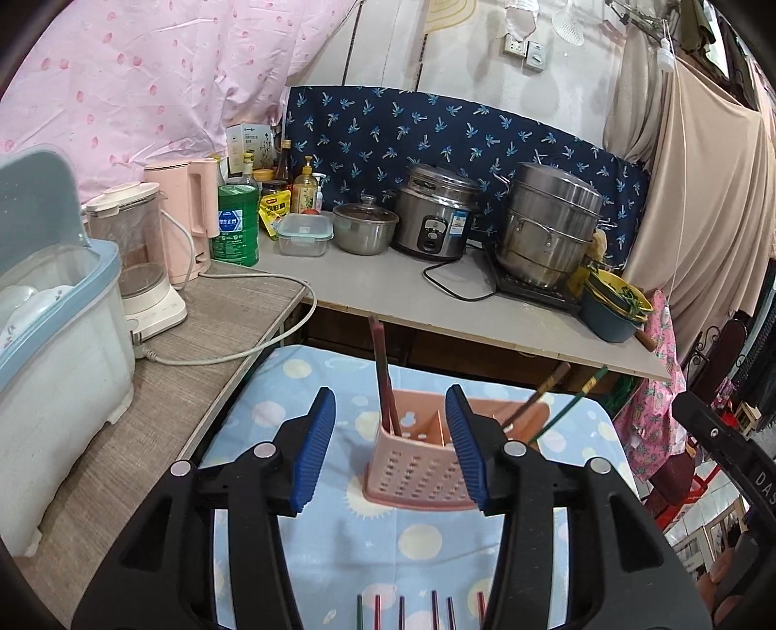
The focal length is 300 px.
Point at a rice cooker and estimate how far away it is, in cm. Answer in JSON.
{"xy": [435, 209], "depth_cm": 76.7}
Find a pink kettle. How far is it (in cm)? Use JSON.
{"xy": [187, 182], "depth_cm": 41.3}
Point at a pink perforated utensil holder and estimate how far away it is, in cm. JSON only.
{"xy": [413, 471], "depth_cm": 25.9}
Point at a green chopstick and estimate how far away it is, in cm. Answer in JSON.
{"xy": [599, 375], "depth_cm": 26.3}
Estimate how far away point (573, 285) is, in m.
0.823
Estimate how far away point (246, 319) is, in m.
0.451
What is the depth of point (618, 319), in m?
0.623
